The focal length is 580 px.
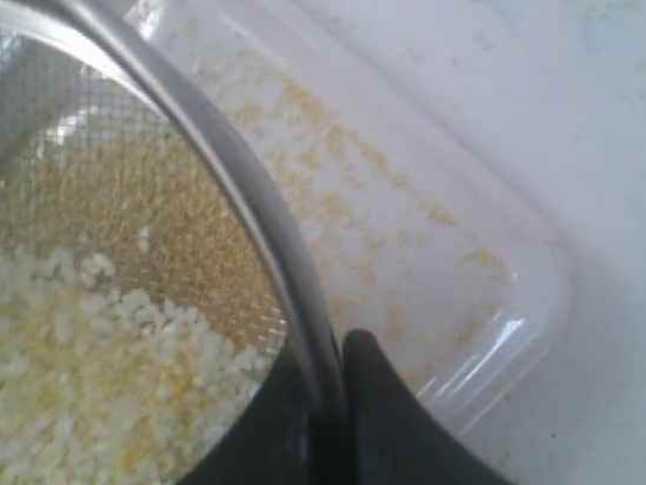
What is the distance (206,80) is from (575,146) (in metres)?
0.115

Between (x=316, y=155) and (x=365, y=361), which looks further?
(x=316, y=155)

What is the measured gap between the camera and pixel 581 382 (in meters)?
0.188

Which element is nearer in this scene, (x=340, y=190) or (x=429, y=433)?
(x=429, y=433)

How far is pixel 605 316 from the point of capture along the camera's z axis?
18.5 centimetres

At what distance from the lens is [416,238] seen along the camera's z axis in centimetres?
18.4

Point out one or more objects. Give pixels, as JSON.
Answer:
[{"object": "mesh", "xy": [178, 230]}]

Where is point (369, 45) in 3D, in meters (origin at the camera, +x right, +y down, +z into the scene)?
(0.014, -0.060, 0.177)

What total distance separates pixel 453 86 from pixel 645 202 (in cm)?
6.8

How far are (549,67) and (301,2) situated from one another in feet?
0.254

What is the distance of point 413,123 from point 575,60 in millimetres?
51

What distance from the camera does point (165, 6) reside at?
18.0 centimetres

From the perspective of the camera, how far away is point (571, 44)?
6.86 inches

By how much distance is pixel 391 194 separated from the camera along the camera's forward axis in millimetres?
183

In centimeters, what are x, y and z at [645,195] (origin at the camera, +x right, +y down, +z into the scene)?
(9.7, -1.4, 17.9)

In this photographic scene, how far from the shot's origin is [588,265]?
7.14 inches

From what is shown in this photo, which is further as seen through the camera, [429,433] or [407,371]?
[407,371]

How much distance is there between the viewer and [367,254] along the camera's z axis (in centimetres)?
18.6
